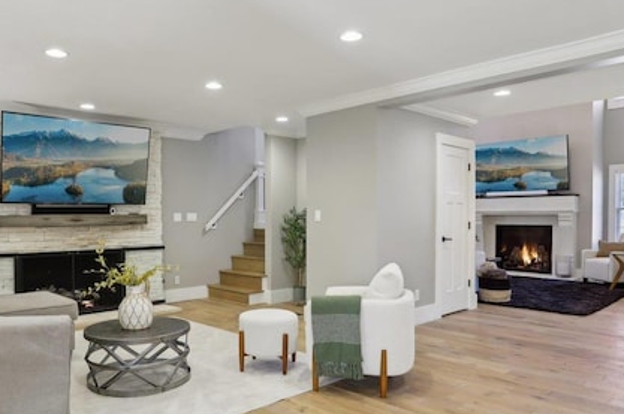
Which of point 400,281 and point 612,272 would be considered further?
point 612,272

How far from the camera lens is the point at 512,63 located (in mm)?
4061

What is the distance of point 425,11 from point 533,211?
7.94 metres

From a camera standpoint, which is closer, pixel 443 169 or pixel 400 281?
pixel 400 281

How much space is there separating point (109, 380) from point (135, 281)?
684 millimetres

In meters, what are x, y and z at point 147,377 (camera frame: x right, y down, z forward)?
(-1.21, 1.25, 3.52)

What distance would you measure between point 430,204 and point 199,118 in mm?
3032

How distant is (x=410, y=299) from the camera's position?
346 centimetres

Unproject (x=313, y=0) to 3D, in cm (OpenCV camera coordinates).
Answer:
(0, -120, 291)

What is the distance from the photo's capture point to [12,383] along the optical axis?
7.62 feet

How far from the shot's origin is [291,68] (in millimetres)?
4202

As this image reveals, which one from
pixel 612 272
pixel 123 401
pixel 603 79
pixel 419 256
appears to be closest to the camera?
pixel 123 401

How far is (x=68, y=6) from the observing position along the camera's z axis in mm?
2873

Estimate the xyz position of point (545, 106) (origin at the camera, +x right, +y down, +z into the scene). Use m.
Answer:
(2.68, -1.16, 5.97)

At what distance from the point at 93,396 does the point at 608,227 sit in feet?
32.0

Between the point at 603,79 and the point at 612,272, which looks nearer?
the point at 603,79

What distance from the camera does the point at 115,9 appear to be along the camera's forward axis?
2938 millimetres

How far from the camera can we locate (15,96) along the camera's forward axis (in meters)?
4.98

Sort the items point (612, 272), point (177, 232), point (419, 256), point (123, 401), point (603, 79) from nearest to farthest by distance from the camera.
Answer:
point (123, 401), point (603, 79), point (419, 256), point (177, 232), point (612, 272)

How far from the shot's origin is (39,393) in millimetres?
2414

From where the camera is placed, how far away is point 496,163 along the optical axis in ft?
34.7

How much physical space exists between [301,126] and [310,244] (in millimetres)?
1926

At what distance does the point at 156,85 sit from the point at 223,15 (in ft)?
6.24
